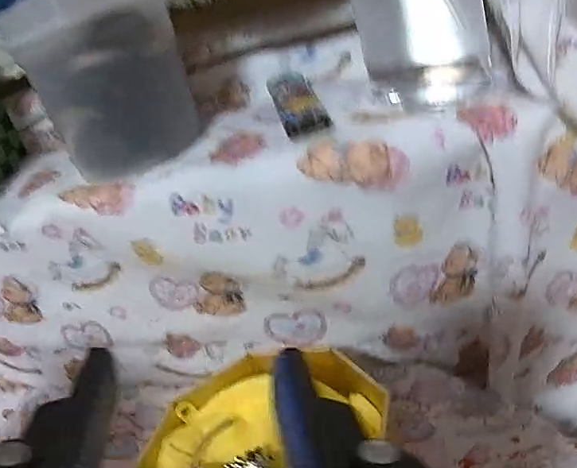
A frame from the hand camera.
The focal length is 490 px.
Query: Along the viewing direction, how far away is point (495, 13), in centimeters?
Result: 20.3cm
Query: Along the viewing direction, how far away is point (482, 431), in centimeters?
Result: 23.5cm
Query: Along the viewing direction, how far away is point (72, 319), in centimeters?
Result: 27.6cm
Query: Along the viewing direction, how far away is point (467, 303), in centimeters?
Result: 26.0cm
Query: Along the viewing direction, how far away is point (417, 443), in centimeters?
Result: 23.6cm
